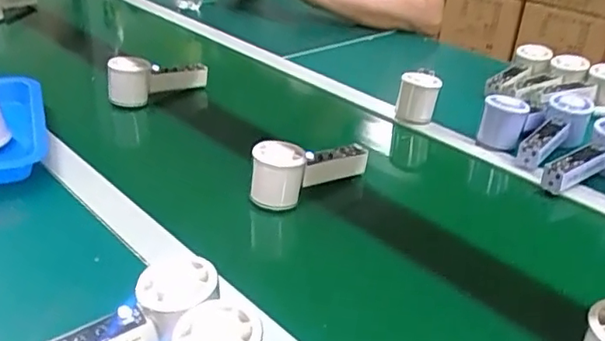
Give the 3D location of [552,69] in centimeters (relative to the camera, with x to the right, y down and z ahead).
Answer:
(40.0, -16.1, 94.9)

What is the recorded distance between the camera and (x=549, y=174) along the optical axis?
27.46 inches

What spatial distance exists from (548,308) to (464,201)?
0.258 metres

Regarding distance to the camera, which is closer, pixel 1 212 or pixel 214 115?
pixel 1 212

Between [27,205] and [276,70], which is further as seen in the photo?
[276,70]

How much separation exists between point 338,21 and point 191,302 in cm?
114.8

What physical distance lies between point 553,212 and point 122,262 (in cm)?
52.0

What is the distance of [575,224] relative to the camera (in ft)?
2.422

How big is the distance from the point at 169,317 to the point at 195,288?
0.026m

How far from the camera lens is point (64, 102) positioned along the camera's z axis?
1294mm

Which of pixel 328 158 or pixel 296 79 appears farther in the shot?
pixel 296 79

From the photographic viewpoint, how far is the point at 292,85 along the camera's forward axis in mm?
1133

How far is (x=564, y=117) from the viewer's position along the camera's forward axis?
78.8cm

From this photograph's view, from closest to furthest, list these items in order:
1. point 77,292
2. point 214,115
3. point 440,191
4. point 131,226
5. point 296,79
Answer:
point 77,292, point 131,226, point 440,191, point 214,115, point 296,79

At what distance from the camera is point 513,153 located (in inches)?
31.68

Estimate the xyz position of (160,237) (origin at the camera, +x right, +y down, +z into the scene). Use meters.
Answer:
(-0.137, 0.065, 0.572)

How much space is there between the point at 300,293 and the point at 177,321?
308mm

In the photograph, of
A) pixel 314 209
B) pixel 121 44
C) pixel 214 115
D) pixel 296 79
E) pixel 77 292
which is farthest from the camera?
pixel 121 44

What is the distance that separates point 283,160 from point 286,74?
493 mm

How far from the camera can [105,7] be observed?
5.769 ft

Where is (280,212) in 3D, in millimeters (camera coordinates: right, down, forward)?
(-24, 46, 643)

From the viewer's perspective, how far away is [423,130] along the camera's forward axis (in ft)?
2.916

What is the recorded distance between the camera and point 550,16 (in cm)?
268.0
